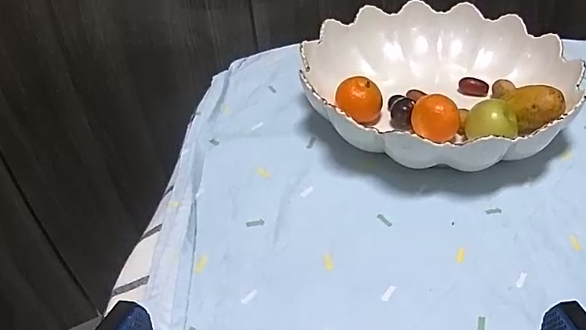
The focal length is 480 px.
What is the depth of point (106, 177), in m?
0.614
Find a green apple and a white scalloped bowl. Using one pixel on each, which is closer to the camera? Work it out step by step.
Green apple: pixel (491, 117), depth ≈ 38.8 cm
White scalloped bowl: pixel (422, 47), depth ≈ 53.7 cm
Compare the depths: 38.8 < 53.7
Closer: green apple
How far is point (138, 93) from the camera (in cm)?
58.1
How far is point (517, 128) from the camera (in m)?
0.400
